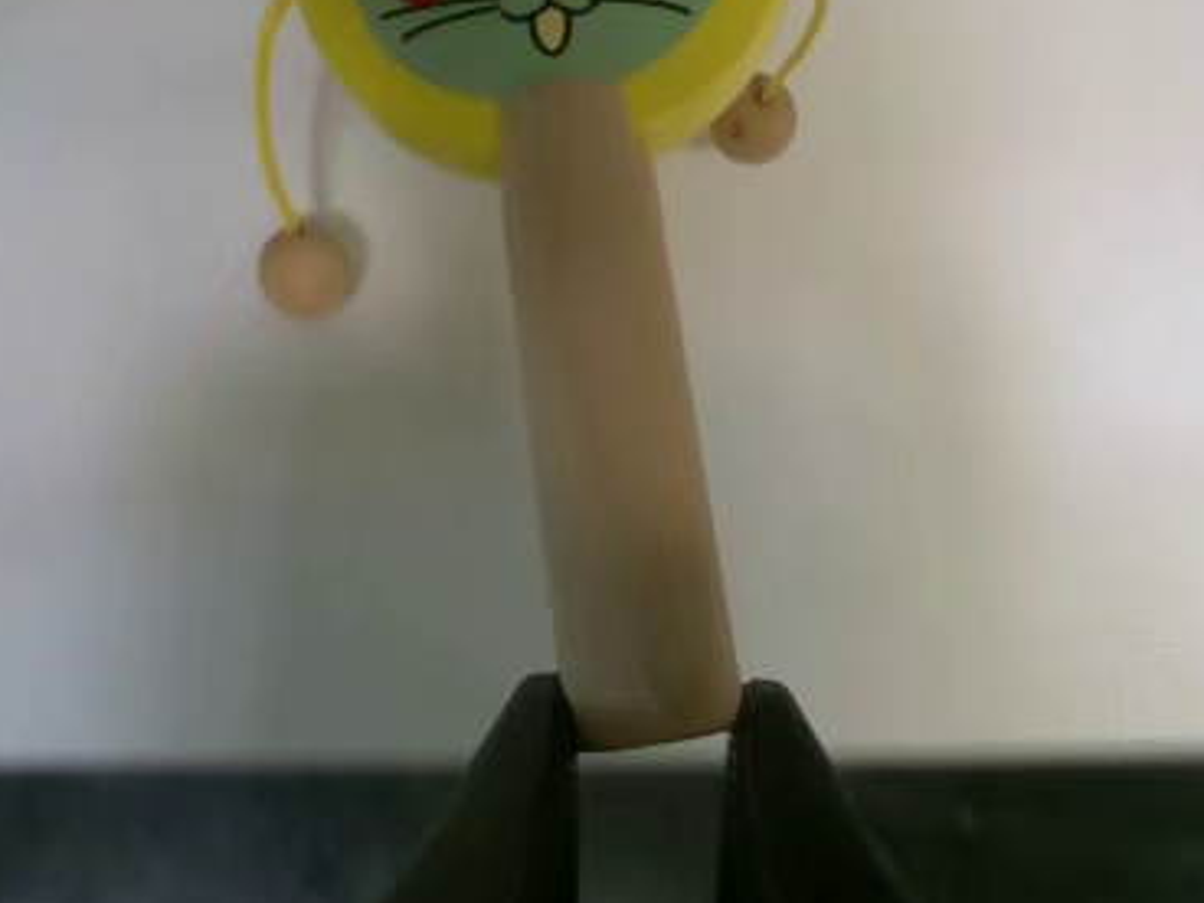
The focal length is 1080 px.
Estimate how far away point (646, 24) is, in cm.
11.1
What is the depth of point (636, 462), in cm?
9.7
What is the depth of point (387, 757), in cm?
14.2
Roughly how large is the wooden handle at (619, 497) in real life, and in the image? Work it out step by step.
True span ≈ 6.3 cm
Endpoints: (551, 87), (661, 742)
Apparent span = √((661 − 551)² + (742 − 87)²) = 664 px
